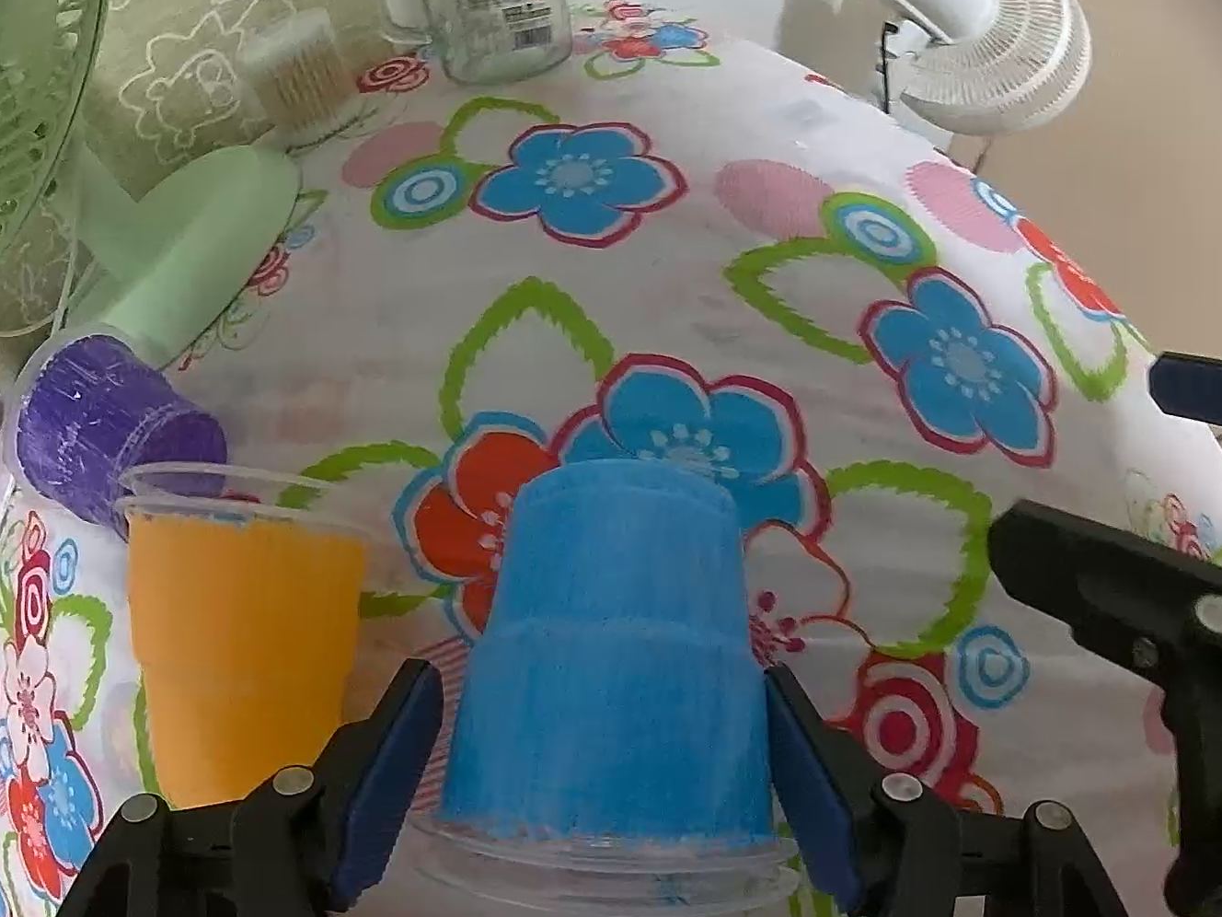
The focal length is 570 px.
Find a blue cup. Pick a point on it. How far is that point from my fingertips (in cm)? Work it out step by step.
Where the fingertips would meet: pixel (590, 668), depth: about 13.1 cm
Blue cup: pixel (615, 687), depth: about 8.6 cm
Ahead = object depth - fingertip depth = 8.6 - 13.1 = -4.5 cm
Right of the fingertips: about 0.4 cm
Down from the fingertips: about -0.9 cm
Distance = sqrt(ahead^2 + right^2 + down^2) = sqrt((-4.5)^2 + 0.4^2 + (-0.9)^2) = 4.6 cm
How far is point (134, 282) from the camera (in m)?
0.202
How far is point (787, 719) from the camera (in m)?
0.092
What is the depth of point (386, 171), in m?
0.227
